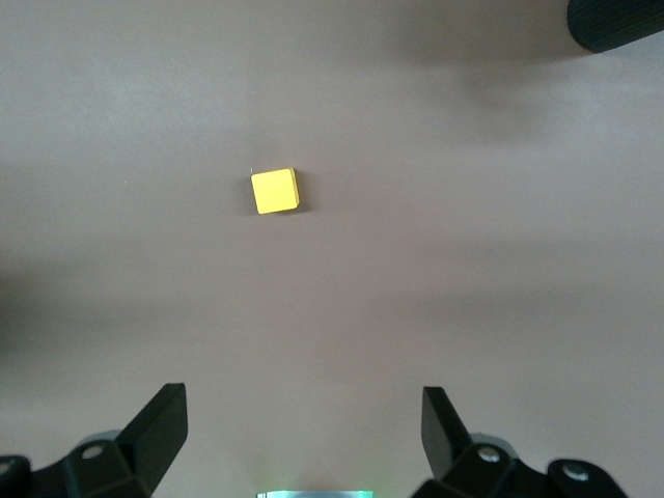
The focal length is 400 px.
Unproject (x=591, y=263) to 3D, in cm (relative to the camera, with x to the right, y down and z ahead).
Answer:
(36.3, 1.7, 56.2)

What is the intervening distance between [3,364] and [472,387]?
0.713 meters

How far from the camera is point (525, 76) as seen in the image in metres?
0.505

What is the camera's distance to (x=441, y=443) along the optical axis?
12.1 cm

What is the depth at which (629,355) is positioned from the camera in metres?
0.594

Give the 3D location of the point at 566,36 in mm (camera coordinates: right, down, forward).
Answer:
(289, -266, 494)

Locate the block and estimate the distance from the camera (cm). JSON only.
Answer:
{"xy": [276, 191], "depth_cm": 48.9}

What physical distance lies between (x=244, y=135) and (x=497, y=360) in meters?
0.485

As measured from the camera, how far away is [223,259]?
0.564m

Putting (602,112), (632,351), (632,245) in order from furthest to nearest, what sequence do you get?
(632,351) → (632,245) → (602,112)

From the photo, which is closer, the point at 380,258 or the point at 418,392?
the point at 380,258

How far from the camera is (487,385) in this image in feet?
1.996

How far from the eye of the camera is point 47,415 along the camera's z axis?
2.050ft

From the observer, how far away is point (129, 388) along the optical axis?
2.011 ft

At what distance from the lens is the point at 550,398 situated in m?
0.614

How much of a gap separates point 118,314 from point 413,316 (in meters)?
0.430

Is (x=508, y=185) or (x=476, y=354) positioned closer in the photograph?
(x=508, y=185)

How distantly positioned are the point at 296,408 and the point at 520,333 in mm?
356
